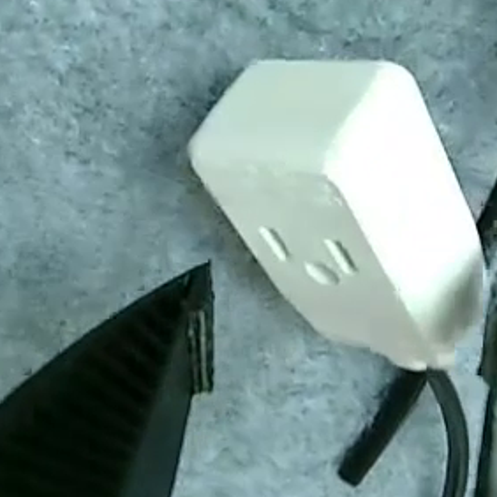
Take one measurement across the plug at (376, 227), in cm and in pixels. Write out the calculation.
True size ≈ 5.2 cm
Edge pixels: (259, 61), (456, 341)
Size in pixels = √((456 − 259)² + (341 − 61)²) = 342 px
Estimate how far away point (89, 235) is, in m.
0.14
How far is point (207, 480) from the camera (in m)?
0.18
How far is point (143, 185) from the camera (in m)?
0.14
